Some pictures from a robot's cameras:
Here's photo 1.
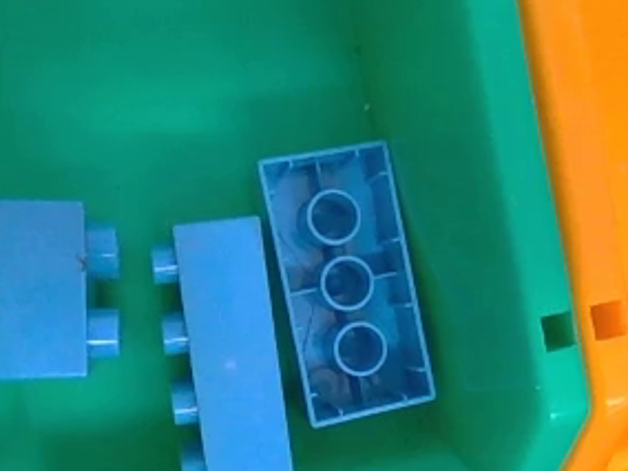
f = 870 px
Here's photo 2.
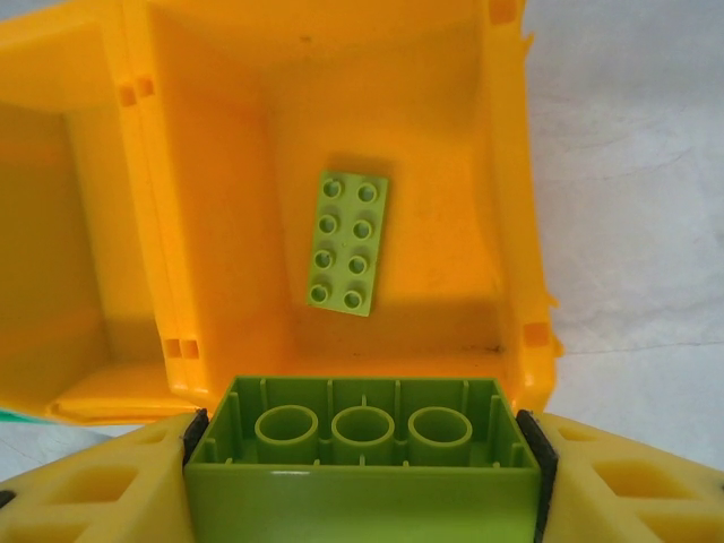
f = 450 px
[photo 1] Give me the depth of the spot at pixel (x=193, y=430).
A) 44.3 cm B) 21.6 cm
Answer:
B) 21.6 cm
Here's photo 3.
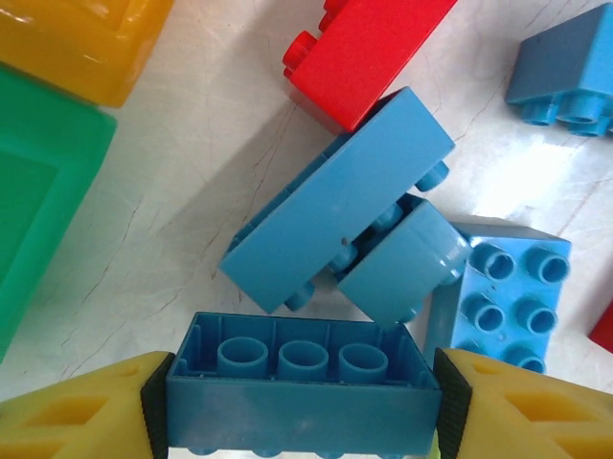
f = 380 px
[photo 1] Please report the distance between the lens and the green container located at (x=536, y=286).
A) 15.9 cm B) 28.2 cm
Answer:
A) 15.9 cm
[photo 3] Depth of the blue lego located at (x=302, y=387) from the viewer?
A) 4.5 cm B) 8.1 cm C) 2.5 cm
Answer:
B) 8.1 cm
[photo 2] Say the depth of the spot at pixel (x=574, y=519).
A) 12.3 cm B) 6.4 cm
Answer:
B) 6.4 cm
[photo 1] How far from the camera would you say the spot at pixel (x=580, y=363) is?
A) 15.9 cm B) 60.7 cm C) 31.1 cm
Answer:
A) 15.9 cm
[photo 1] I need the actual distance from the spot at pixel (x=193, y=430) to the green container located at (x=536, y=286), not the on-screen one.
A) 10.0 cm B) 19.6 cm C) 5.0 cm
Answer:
A) 10.0 cm
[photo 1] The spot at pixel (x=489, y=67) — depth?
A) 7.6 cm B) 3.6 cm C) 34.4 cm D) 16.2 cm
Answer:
D) 16.2 cm
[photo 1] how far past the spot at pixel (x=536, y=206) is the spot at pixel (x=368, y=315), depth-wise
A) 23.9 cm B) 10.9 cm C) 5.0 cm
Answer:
C) 5.0 cm
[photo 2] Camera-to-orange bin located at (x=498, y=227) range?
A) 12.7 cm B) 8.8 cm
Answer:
A) 12.7 cm
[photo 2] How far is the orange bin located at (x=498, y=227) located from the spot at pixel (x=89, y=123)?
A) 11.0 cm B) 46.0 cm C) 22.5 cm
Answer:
C) 22.5 cm
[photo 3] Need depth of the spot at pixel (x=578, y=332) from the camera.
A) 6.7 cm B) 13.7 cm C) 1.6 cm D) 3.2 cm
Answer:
B) 13.7 cm
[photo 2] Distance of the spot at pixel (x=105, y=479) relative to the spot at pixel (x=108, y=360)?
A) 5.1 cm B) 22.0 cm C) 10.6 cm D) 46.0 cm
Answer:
B) 22.0 cm
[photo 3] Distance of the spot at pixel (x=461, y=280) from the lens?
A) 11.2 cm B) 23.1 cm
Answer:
A) 11.2 cm
